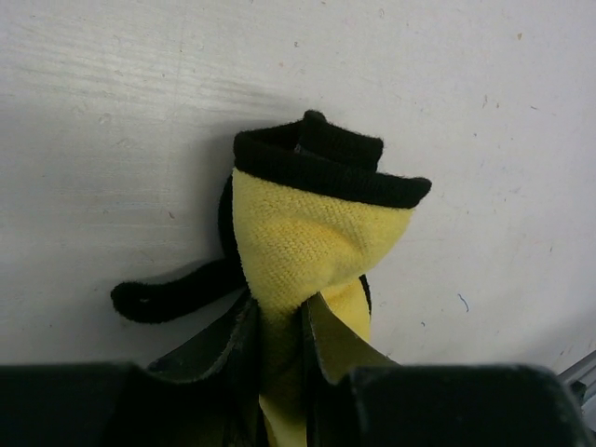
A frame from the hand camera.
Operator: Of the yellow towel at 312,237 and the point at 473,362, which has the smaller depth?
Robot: That's the yellow towel at 312,237.
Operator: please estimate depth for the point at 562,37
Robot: 25.0 centimeters, roughly.
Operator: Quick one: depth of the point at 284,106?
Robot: I'd say 14.0 centimeters.
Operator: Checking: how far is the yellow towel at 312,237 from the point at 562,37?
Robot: They're about 26.4 centimeters apart.
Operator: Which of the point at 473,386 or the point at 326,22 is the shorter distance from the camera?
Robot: Going with the point at 473,386.
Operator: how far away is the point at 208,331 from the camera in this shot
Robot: 9.4 centimeters from the camera.
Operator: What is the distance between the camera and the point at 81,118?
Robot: 10.3 centimeters from the camera.
